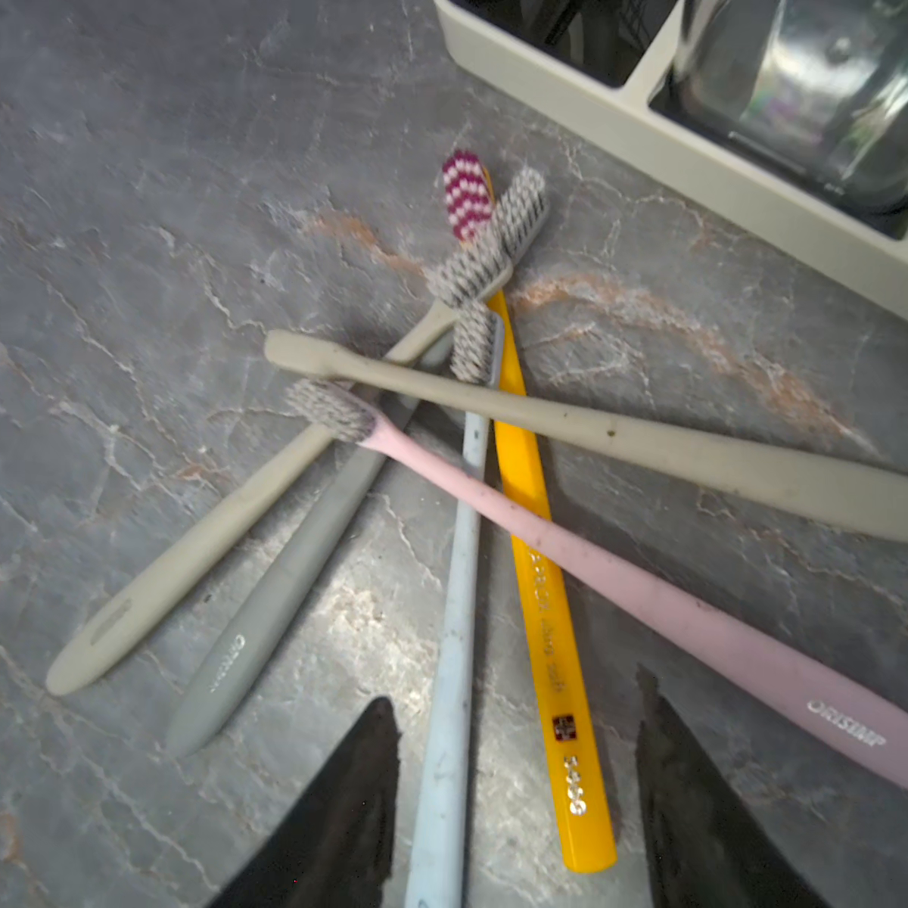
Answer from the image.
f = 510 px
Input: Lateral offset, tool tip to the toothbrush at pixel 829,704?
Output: Right: 7.4 centimetres
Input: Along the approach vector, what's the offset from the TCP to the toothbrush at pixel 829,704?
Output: 2.0 centimetres
